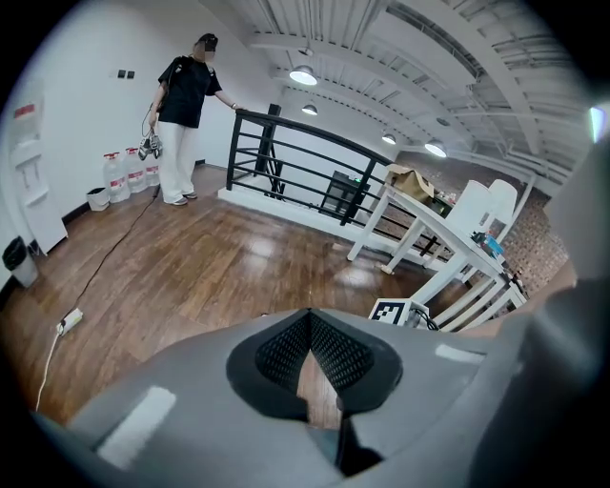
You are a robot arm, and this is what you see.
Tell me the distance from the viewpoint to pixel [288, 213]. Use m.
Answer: 1.607 m
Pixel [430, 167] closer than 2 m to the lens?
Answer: Nope
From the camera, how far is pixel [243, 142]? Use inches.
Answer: 153.7 in
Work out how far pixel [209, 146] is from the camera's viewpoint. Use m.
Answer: 2.360 m
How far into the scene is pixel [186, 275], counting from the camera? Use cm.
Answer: 70.3 cm
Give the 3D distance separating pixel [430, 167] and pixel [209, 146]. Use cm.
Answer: 622.7 cm
